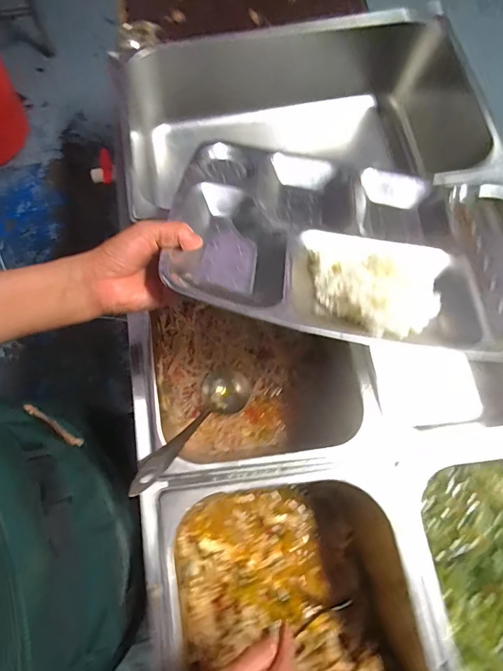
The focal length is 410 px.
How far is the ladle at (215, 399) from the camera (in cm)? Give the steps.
Edge pixels: (245, 377), (128, 494)
Real size ≈ 20.8 cm
Size in pixels = √((245 - 128)² + (494 - 377)²) = 165 px
Distance = focal length · real size / size in pixels = 410 · 20.8 / 165 = 51.7 cm
